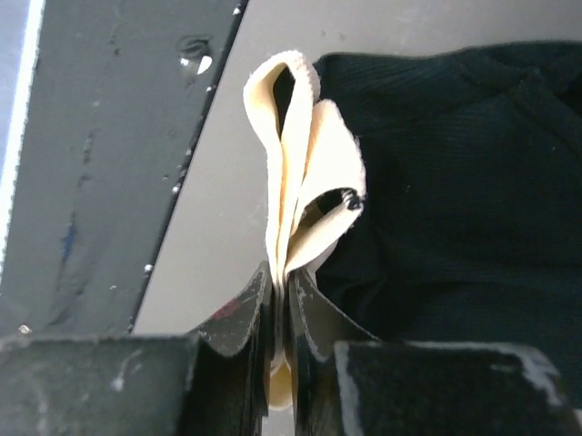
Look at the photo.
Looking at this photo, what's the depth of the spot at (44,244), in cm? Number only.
23.5
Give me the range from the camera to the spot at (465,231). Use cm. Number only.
13.9
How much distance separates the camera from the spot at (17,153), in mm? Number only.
227
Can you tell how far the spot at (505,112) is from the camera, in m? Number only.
0.129
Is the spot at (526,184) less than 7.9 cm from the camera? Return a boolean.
false
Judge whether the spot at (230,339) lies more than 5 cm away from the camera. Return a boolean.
true
